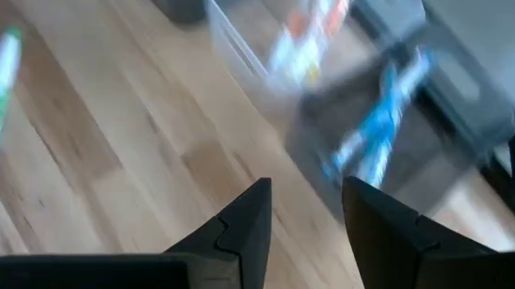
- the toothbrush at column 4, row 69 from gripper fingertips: 12.2 inches
